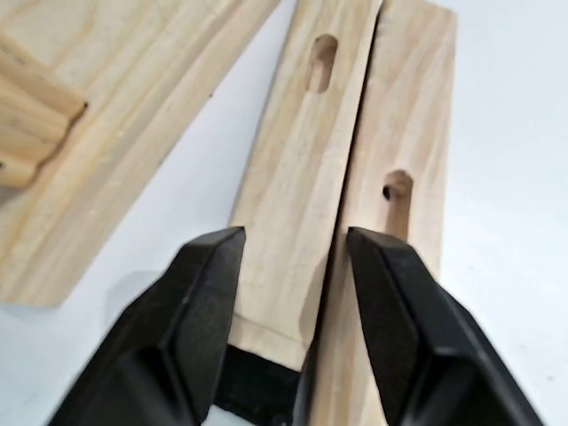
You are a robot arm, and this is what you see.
| closest between point (450, 43) and point (407, 233) | Point (407, 233). |
| est. distance point (383, 150) to point (407, 233) | 4 centimetres. |
| est. distance point (266, 328) to point (379, 253) | 5 centimetres. |
| greater camera distance (point (383, 150), point (379, 253)) | Point (383, 150). |
